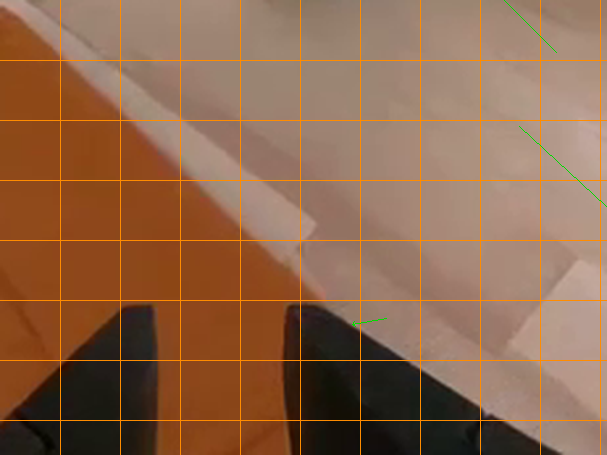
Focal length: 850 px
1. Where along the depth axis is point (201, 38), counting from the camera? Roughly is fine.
It's about 37 cm away.
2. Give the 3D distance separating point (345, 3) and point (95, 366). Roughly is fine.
It comes to 31 cm.
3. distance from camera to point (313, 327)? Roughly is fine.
Roughly 10 cm.
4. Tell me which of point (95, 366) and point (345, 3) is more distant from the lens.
Farther: point (345, 3)
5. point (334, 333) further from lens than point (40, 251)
No
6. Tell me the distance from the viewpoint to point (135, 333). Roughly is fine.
It's 10 cm away.
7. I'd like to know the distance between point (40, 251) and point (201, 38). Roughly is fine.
About 12 cm apart.
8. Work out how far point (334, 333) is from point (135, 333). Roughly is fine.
My estimate is 2 cm.
